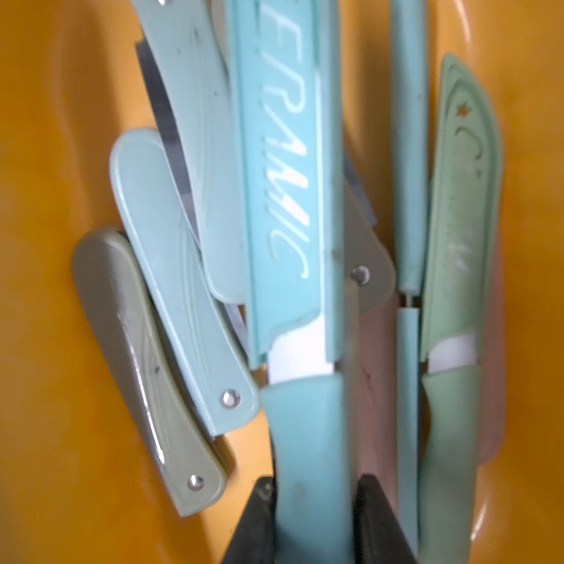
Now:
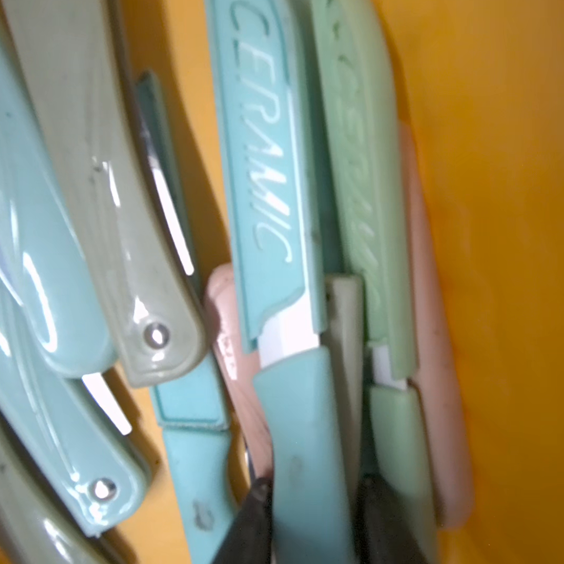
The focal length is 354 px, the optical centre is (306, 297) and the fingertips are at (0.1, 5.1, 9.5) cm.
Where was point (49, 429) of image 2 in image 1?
[197, 343]
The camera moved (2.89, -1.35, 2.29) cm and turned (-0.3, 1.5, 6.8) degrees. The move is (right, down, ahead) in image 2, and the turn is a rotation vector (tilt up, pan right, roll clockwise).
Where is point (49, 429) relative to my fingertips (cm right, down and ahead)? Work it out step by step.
In image 1: (197, 343)
Lens distortion: small
Without the rotation = (197, 343) rotated by (0.3, -1.5, -6.8) degrees = (193, 355)
Shift in x = 193 − 49 = 144 px
Pixels from centre = 193 − 306 = -113 px
Depth = (focal length × move right − pixels from centre × move ahead) / shift = (354 × 2.89 − (-113) × 2.29) / 144 = (1023.06 − (-258.77)) / 144 = 1281.83 / 144 = 8.9 cm
Right of the camera ≈ -6.5 cm
Down from the camera ≈ 3.1 cm
Offset = (right, down, depth) − fingertips = (-6.5, 3.1, 8.9) − (0.1, 5.1, 9.5) = (-6.6, -2.0, -0.6) cm
Between the fingers? no
